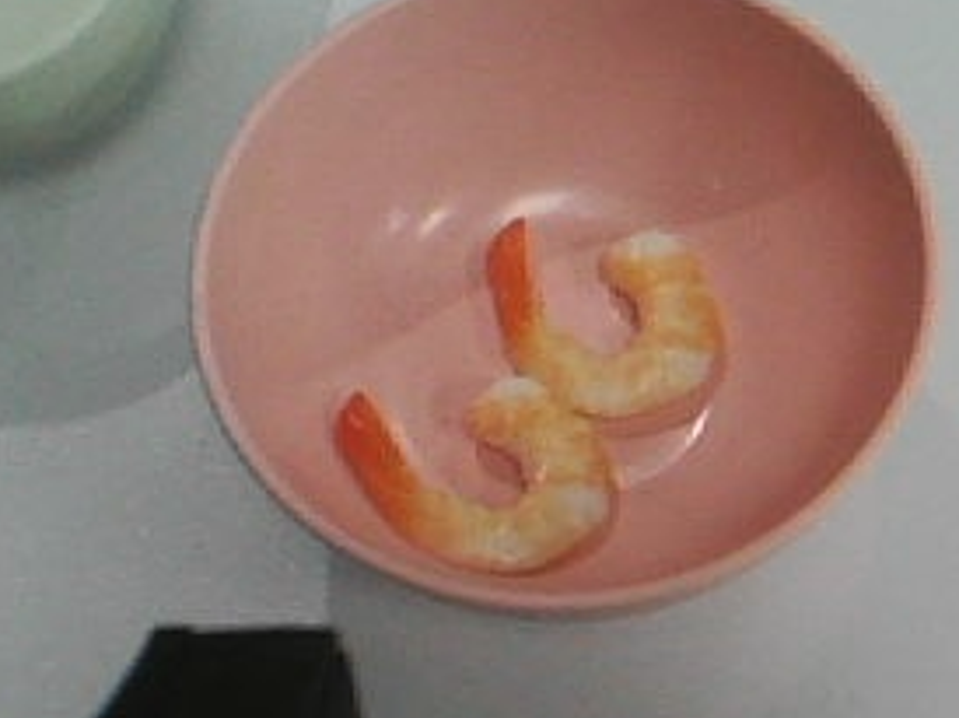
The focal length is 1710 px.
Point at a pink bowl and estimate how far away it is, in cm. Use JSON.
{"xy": [596, 96], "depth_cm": 35.5}
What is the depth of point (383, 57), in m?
0.34
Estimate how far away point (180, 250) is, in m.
0.38
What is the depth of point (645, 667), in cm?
33.2
